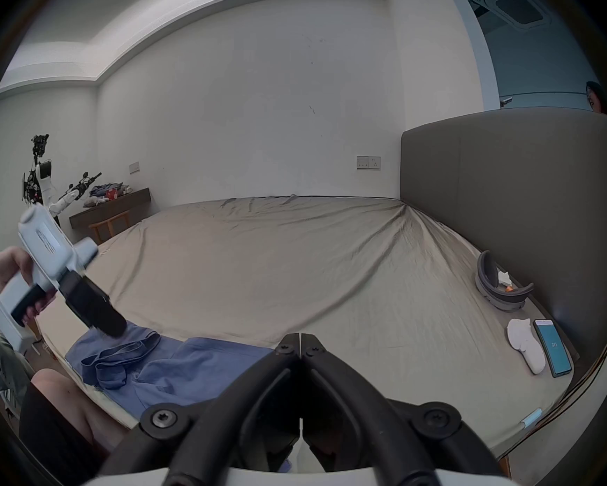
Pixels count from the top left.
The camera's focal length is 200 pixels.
Given the spot at pixel (323, 336) and the spot at pixel (216, 98), return the one farther from the camera. Return JSON. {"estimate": "spot at pixel (216, 98)"}
The spot at pixel (324, 150) from the spot at pixel (323, 336), distance (mm)? Return JSON. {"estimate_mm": 1295}
What's the depth of the spot at pixel (442, 273) in this frame (mm)? Return JSON. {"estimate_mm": 441}
Depth-wise, how much farther is the spot at pixel (300, 85) than the spot at pixel (377, 385) (mm)? Return JSON. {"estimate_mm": 912}
what is distance of the spot at pixel (426, 218) to the camera
Answer in mm. Return JSON. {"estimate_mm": 885}
